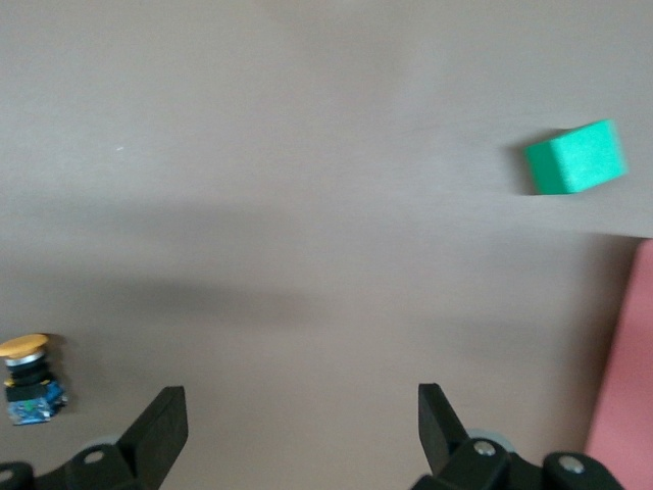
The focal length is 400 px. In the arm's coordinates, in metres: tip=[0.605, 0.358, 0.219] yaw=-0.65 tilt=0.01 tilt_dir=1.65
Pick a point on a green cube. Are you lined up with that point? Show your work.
Green cube: at (572, 162)
Spot straight below the gripper: (317, 284)
Gap right in the image ≈ 0.215 m
Gap up in the image ≈ 0.110 m
Image right, in the arm's axes = (cos(yaw), sin(yaw)) = (cos(-0.65), sin(-0.65)) = (0.796, -0.605)
Image up, in the arm's axes = (-sin(yaw), cos(yaw)) = (0.605, 0.796)
Move = gap right · image right + gap up · image up = 0.215 · (0.796, -0.605) + 0.110 · (0.605, 0.796) = (0.238, -0.043) m
Target = tip + move = (0.605, 0.358) + (0.238, -0.043) = (0.843, 0.315) m
Length of the move = √(0.238² + (-0.043)²) = 0.242 m
Lined up (within 0.02 m)? 0.242 ≥ 0.02, so no
